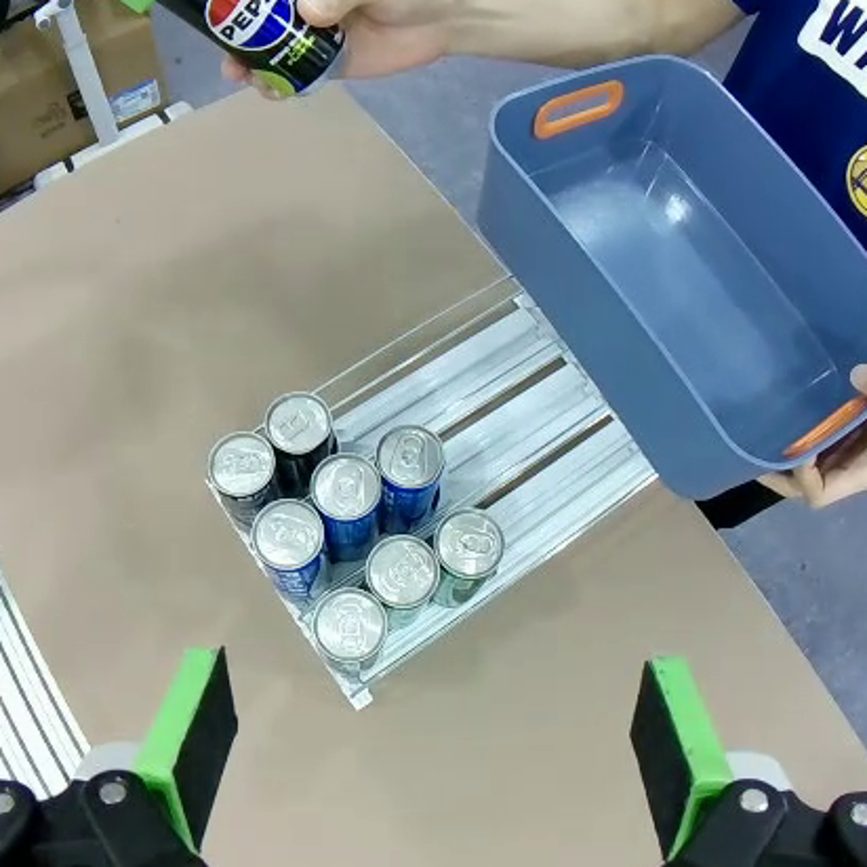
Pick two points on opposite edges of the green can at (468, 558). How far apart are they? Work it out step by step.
True size ~ 4.3 cm
Edges: (438, 558), (499, 558)
Size in the image = 499 - 438 = 61 px
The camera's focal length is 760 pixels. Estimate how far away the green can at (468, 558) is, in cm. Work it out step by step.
Distance from the camera = focal length * true size / size in the image = 760 * 4.3 / 61 = 53.6 cm
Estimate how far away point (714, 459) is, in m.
0.408
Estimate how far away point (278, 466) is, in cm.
59.5
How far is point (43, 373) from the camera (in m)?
0.710
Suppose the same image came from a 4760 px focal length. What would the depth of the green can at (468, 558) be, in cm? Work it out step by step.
Distance from the camera = focal length * true size / size in the image = 4760 * 4.3 / 61 = 335.5 cm
